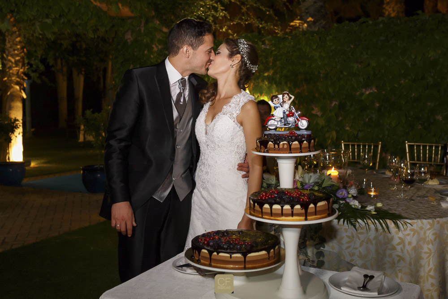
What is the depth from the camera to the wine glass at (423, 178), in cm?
369.7
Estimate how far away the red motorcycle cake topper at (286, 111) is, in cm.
224.0
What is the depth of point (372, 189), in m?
3.68
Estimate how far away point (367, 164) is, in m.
4.16
